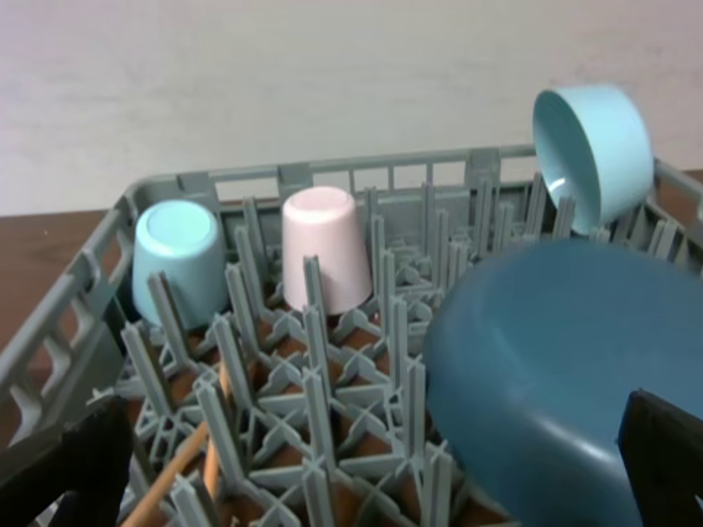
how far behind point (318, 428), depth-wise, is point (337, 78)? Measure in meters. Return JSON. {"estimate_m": 0.290}
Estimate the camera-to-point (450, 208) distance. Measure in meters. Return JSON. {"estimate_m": 0.484}
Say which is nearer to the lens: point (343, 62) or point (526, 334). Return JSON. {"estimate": "point (526, 334)"}
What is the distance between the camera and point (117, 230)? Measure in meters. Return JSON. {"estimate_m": 0.396}
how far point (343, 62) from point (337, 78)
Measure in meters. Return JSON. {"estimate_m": 0.019}
